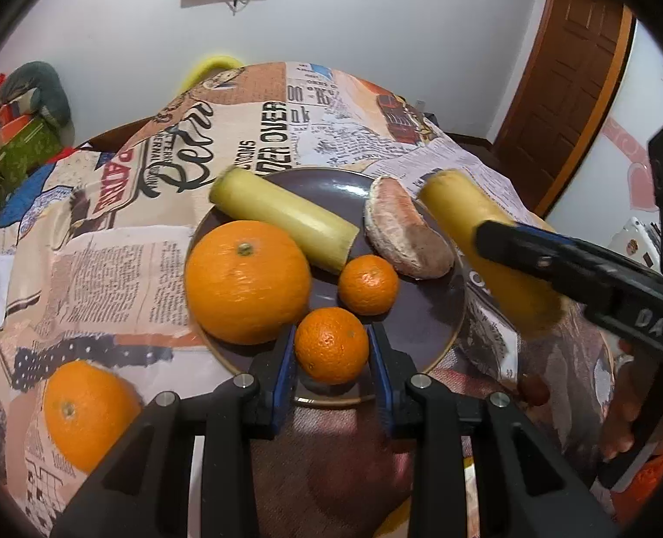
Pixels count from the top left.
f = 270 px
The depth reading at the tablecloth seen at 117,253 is 0.152 meters.
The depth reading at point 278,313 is 0.119 meters.
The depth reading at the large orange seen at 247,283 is 0.112 meters.
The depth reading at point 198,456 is 0.094 meters.
